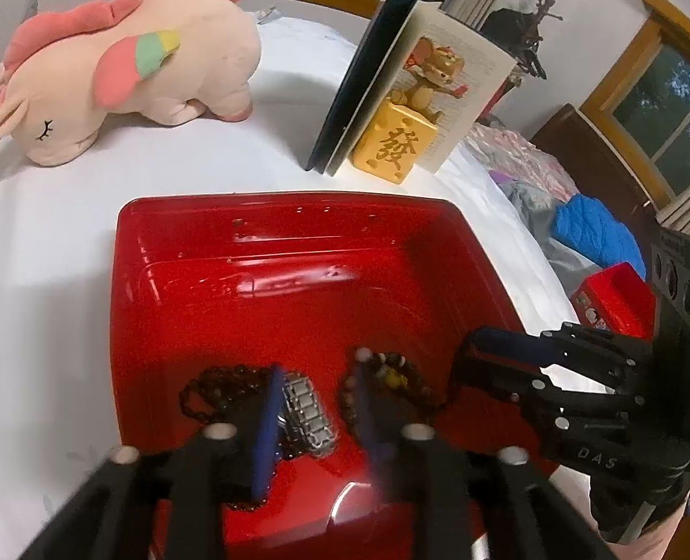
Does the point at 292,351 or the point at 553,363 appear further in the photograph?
the point at 292,351

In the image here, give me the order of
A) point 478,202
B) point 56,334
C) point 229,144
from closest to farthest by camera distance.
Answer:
point 56,334, point 229,144, point 478,202

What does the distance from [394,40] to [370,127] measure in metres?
0.125

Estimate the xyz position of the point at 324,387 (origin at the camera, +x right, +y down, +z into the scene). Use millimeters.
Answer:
(-13, 71, 202)

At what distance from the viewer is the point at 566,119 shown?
1.827 meters

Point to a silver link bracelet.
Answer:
(310, 413)

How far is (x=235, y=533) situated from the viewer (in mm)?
131

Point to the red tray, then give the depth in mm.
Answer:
(172, 318), 187 mm

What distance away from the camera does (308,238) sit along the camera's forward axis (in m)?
0.237

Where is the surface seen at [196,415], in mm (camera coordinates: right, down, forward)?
(-85, 78, 159)

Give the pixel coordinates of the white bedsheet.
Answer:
(6, 292)

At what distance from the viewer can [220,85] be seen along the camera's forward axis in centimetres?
26.3

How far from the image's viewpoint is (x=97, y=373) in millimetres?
146

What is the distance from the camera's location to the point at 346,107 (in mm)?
254

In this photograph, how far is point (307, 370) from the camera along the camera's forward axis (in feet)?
0.672

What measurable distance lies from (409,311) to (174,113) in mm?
303

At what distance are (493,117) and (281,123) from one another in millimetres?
2587

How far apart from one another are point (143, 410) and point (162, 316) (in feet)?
0.232

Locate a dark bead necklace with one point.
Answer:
(209, 396)

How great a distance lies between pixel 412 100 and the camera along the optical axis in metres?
0.302

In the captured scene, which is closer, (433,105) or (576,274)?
(433,105)
